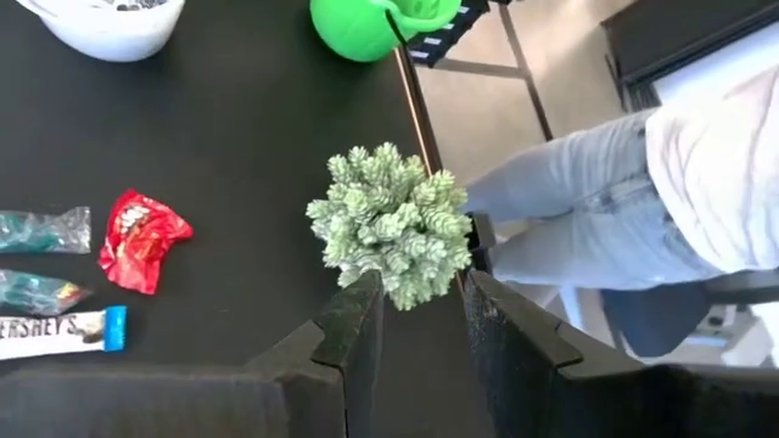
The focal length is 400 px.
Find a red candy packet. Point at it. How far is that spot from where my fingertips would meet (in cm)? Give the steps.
Where the fingertips would meet: at (428, 291), depth ≈ 11.0 cm
Red candy packet: at (147, 226), depth ≈ 33.7 cm
Forward = object depth - fingertip depth = 33.7 - 11.0 = 22.7 cm
Right of the fingertips ≈ -22.0 cm
Down from the fingertips ≈ -1.5 cm
Straight-line distance = √(forward² + right² + down²) = √(22.7² + (-22.0)² + (-1.5)²) = 31.6 cm
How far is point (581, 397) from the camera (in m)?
0.055
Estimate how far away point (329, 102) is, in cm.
47.9
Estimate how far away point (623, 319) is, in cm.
115.7
